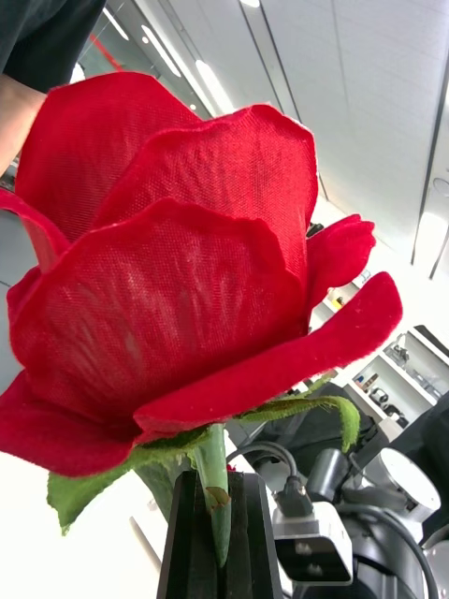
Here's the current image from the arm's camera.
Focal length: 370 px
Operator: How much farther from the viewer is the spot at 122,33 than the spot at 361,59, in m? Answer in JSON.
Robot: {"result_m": 2.65}
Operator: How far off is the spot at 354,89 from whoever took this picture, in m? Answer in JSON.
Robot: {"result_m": 3.43}
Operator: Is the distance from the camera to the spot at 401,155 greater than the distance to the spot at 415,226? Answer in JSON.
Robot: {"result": false}
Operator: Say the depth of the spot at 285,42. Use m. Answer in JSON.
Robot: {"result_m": 3.68}
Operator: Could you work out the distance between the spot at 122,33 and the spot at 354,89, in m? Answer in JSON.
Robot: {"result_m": 4.27}
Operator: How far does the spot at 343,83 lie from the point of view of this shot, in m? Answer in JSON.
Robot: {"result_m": 3.49}
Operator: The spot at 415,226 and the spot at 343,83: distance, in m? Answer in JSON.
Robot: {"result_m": 2.02}
